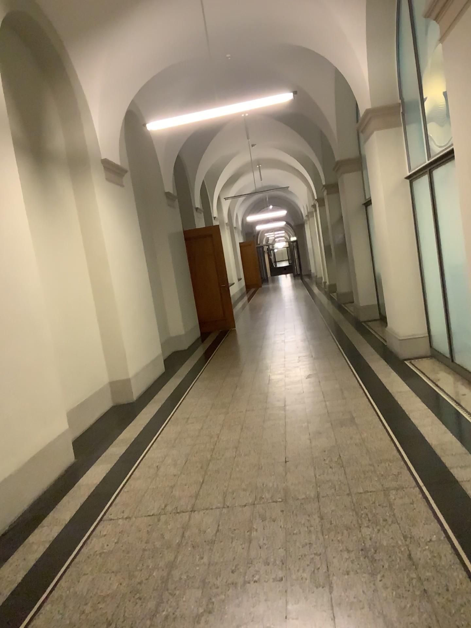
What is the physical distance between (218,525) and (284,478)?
0.67 m

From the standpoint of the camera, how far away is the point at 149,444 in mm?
4629

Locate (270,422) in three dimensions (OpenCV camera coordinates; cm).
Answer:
(30, 100, 474)

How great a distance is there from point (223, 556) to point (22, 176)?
11.0 ft

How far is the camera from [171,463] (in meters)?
4.12

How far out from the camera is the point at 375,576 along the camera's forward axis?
7.84 feet

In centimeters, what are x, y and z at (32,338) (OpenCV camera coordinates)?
(-164, 21, 419)

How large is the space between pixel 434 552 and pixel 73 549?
1994mm

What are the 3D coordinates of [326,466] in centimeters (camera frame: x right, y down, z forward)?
(63, 108, 366)

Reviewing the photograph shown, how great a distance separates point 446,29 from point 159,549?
371 cm

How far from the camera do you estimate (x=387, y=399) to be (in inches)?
191

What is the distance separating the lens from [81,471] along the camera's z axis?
4254 mm

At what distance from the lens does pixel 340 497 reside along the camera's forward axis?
3174mm

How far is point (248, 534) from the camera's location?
9.54 ft

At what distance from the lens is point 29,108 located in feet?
15.4

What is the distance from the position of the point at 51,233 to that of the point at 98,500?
2.50 m

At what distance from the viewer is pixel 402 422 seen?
4.27 meters
